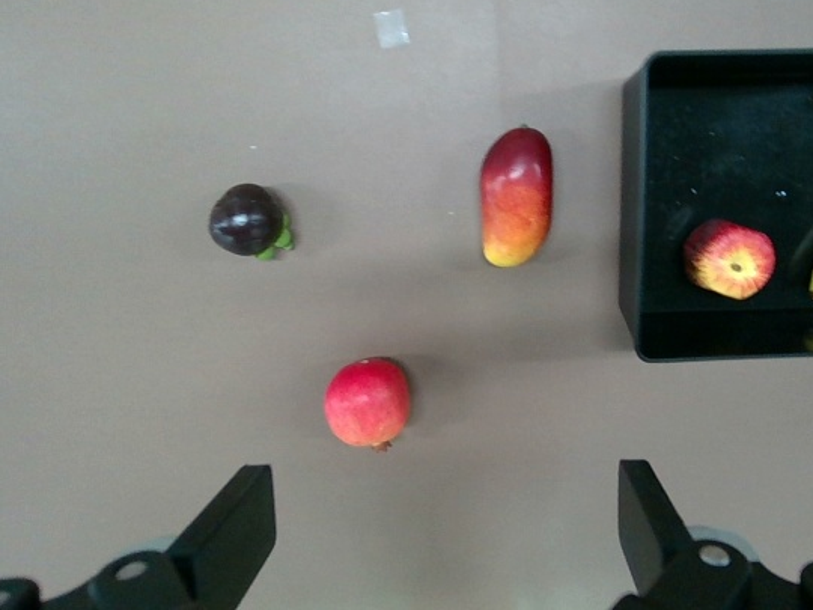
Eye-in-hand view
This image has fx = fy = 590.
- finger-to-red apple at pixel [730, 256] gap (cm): 39.6
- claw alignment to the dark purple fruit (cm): 19.3 to the left, then 5.9 up
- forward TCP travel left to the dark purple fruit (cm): 33.2
